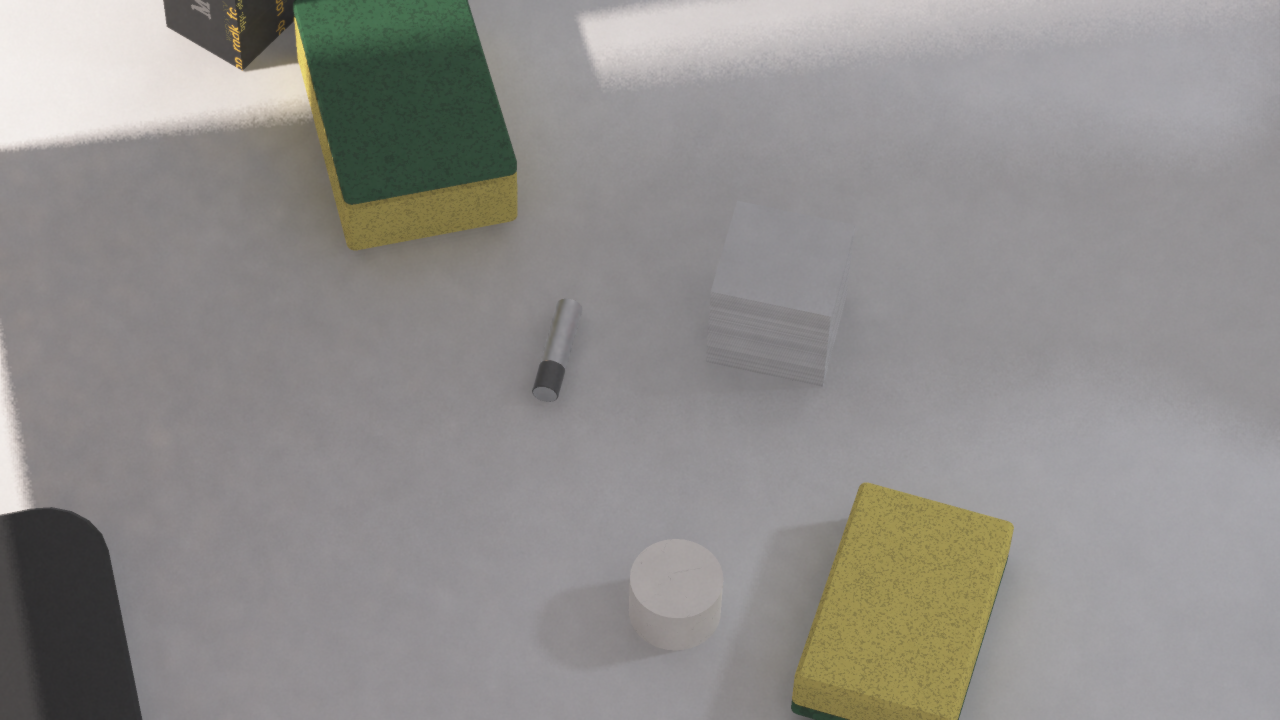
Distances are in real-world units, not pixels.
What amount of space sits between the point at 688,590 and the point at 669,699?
4.1cm

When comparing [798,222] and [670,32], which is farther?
[670,32]

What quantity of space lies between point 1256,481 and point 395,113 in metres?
0.370

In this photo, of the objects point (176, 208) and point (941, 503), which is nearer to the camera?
point (941, 503)

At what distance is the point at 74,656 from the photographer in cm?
127.3

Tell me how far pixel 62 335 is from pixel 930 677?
0.372 metres

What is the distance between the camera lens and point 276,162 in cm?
142.4

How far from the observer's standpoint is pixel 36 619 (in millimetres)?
1281

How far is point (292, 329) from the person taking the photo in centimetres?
137.4

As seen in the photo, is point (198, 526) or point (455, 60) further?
point (455, 60)

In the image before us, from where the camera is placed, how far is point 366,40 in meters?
1.415

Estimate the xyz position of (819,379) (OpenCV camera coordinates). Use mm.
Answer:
(70, 8, 1360)

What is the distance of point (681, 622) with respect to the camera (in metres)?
1.276

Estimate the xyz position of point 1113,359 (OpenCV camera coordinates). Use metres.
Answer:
(0.187, 0.000, 1.375)

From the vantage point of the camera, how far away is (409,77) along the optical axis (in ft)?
4.607

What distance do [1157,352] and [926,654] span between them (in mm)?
187

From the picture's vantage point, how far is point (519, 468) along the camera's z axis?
1338 mm
